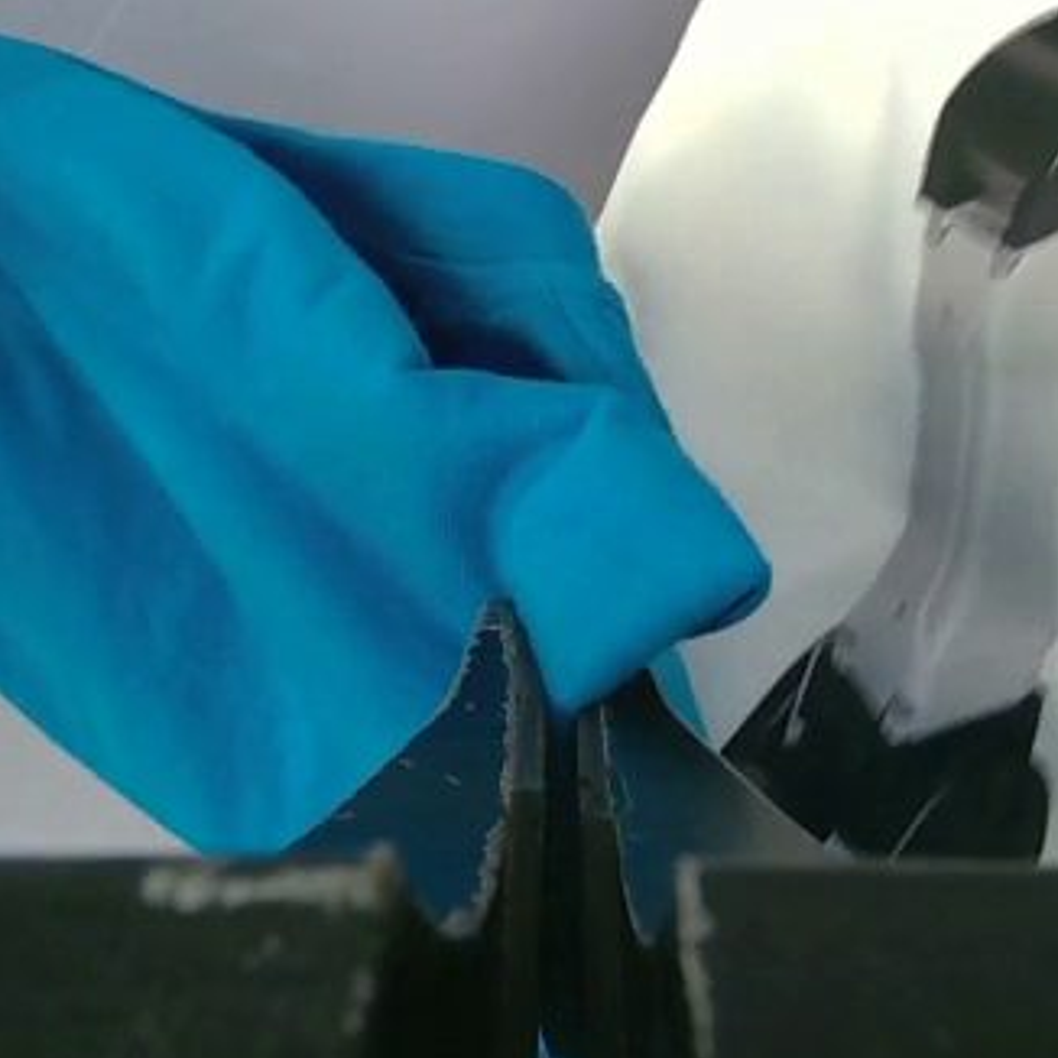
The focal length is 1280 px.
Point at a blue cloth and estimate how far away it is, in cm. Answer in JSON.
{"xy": [193, 410], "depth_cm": 18.0}
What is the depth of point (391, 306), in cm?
16.7
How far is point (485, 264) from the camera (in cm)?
18.1
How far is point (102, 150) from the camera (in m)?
0.19
